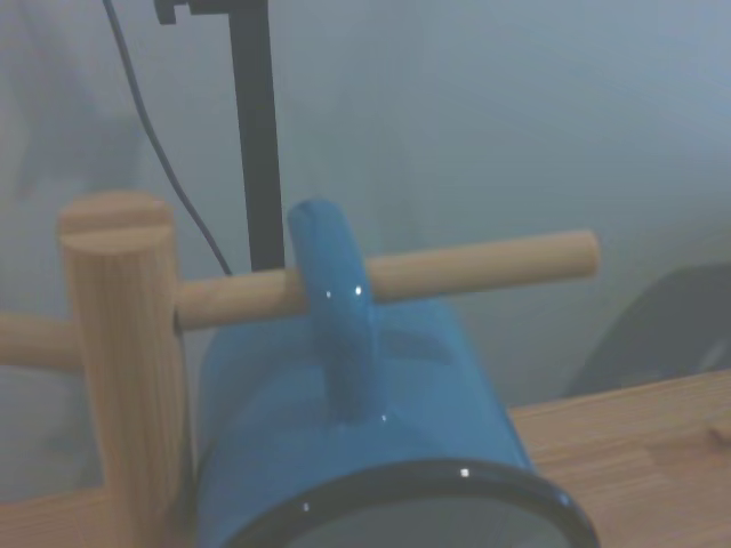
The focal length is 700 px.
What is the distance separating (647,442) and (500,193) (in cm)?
32.5

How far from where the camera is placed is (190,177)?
2.097 ft

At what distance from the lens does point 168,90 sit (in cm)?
59.0

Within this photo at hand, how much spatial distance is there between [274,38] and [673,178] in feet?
1.675

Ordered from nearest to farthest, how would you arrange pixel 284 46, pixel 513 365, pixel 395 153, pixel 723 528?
1. pixel 723 528
2. pixel 284 46
3. pixel 395 153
4. pixel 513 365

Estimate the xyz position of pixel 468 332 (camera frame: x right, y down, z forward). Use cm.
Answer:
(13.1, 6.9, 87.0)

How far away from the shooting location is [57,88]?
1.866 ft

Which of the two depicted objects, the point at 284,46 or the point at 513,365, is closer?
the point at 284,46

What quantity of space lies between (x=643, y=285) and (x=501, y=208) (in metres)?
0.281

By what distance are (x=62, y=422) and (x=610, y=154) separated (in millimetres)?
659

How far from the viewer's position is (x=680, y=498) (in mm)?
486

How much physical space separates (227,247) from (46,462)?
1.073 feet

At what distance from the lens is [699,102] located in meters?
0.781

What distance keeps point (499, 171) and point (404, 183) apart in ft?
0.355

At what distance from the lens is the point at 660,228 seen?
87.8 centimetres

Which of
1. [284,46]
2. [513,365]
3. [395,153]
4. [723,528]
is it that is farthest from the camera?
[513,365]

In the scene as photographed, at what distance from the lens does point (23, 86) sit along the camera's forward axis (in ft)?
1.837

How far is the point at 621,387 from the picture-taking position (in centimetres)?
104.7

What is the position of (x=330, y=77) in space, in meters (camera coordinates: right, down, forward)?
(-0.029, -0.178, 0.623)

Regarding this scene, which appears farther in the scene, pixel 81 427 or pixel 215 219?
pixel 81 427

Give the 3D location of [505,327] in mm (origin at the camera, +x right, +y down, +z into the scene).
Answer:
(179, 63, 887)

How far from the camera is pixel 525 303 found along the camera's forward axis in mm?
873

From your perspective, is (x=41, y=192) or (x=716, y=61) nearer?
(x=41, y=192)
